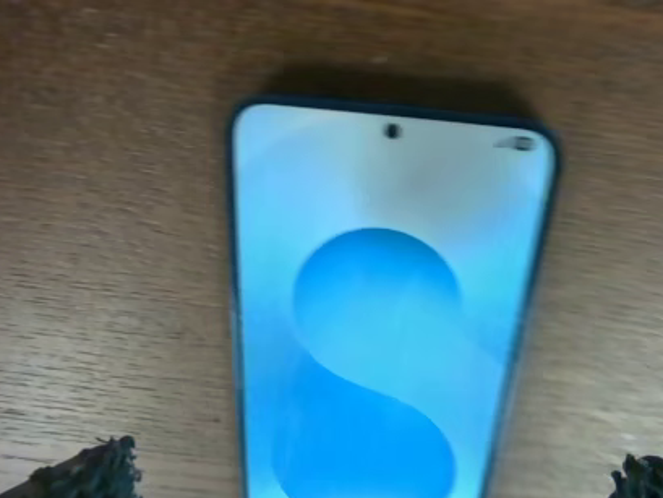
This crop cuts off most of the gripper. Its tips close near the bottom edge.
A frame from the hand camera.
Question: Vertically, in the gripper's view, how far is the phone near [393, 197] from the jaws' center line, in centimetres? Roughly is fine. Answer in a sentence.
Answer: That's 4 centimetres up, gripper frame.

